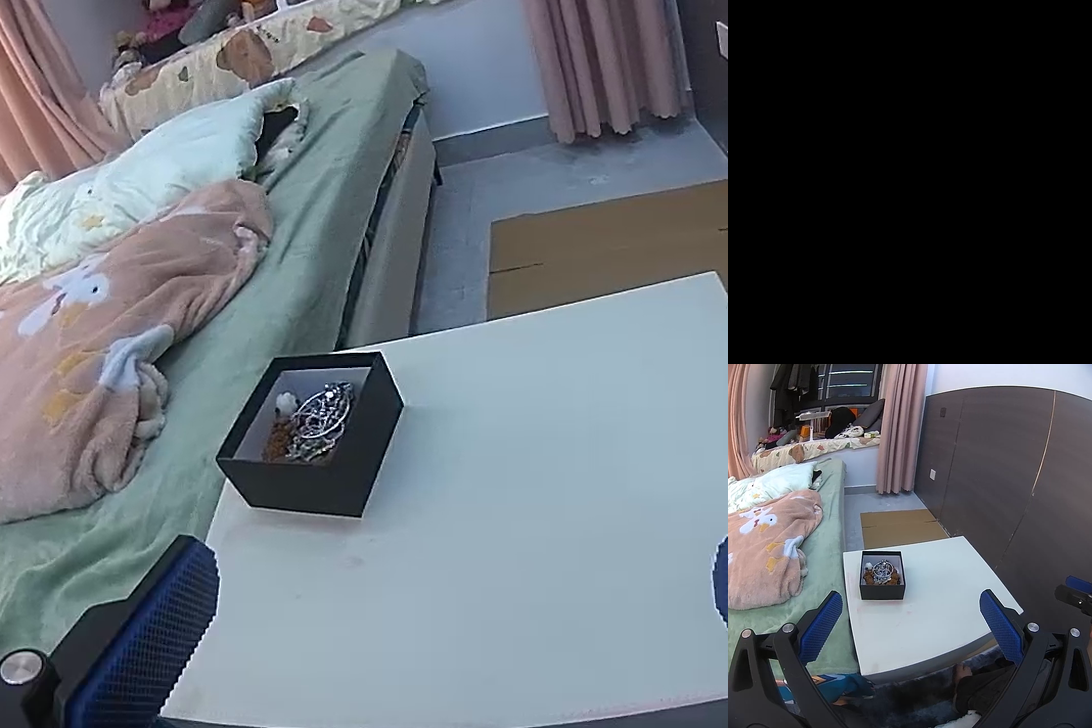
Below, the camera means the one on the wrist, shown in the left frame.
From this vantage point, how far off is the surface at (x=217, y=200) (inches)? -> 36.3 inches from the camera.
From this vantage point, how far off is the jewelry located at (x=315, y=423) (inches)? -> 20.1 inches from the camera.
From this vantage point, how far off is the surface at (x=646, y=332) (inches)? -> 18.8 inches from the camera.
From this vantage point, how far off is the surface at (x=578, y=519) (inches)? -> 15.0 inches from the camera.
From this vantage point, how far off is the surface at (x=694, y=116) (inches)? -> 66.9 inches from the camera.
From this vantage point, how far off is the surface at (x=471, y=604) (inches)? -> 14.4 inches from the camera.
